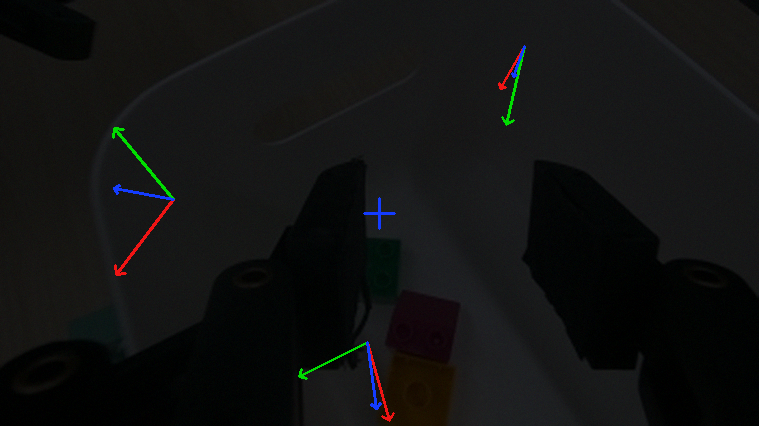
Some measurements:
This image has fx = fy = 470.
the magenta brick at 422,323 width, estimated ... 0.031 metres.
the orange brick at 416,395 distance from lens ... 0.220 metres.
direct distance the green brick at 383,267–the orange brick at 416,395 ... 0.063 metres.
